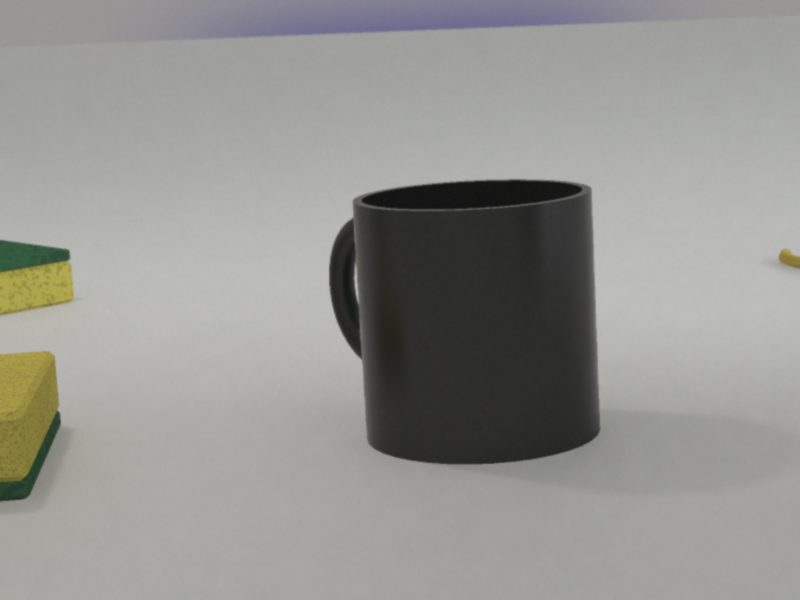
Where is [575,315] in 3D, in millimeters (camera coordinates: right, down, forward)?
(58, 5, 562)

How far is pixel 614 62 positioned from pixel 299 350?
2.31 meters

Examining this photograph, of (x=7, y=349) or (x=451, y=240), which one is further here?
(x=7, y=349)

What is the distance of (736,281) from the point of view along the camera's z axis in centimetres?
85.2

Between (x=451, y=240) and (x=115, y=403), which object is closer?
(x=451, y=240)

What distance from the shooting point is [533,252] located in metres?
0.55

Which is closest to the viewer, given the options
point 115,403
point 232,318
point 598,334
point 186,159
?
point 115,403

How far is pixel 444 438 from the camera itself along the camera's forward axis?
557 millimetres

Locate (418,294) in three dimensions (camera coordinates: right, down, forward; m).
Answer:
(0.006, -0.002, 0.551)

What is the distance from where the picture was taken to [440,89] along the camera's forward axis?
8.209 ft

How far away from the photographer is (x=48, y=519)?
1.716 ft

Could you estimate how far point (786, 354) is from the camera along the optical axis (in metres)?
0.69

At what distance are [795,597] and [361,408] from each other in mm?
244

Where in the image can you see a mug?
(472, 318)

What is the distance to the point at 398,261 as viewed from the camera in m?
0.55

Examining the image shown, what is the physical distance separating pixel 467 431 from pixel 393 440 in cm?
2.8

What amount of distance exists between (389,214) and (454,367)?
54 millimetres

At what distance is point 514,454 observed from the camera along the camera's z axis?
0.56 meters
